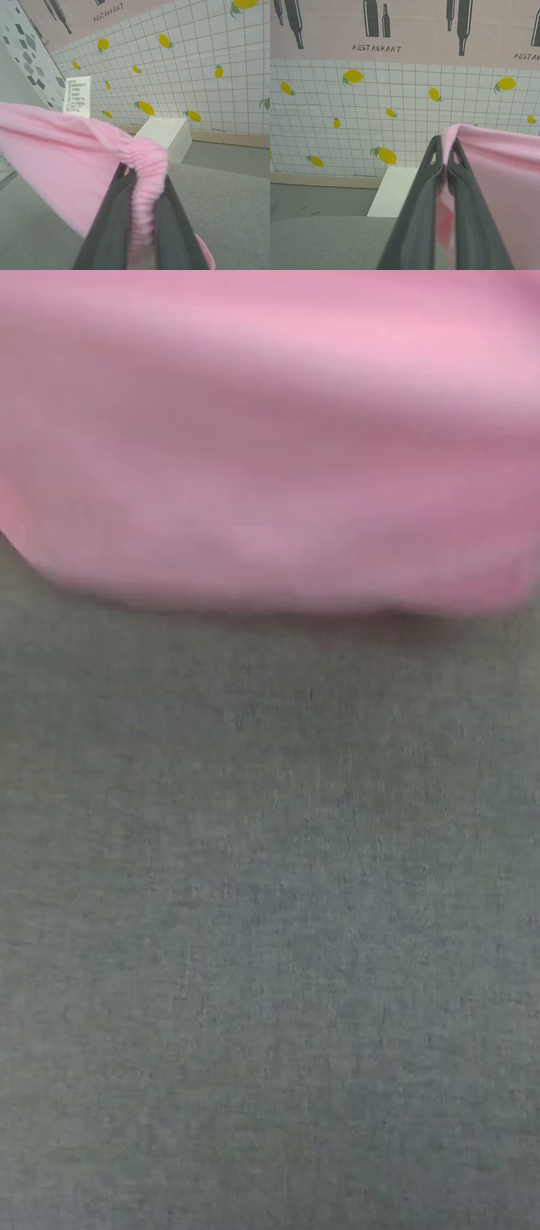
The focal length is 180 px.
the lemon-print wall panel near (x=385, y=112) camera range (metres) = 0.723
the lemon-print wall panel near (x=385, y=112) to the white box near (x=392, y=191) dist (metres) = 0.295
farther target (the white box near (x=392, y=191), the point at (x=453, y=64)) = white box near (x=392, y=191)
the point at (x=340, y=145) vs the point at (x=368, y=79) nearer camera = point at (x=368, y=79)
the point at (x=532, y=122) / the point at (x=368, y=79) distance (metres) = 0.629
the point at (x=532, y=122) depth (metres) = 0.640
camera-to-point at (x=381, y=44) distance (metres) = 0.618
